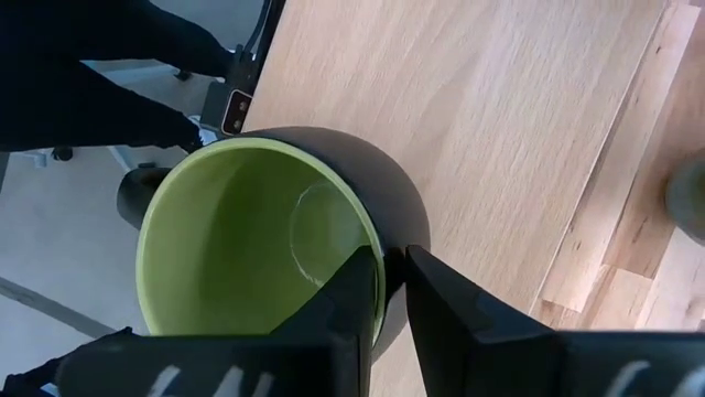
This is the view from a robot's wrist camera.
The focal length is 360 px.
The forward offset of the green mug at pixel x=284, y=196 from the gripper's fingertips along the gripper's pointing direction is 5.5 cm.
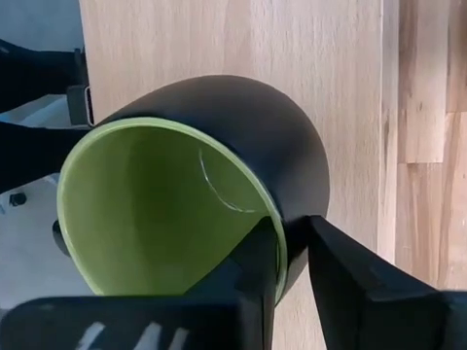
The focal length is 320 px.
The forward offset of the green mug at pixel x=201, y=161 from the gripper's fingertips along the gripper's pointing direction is 5.6 cm.
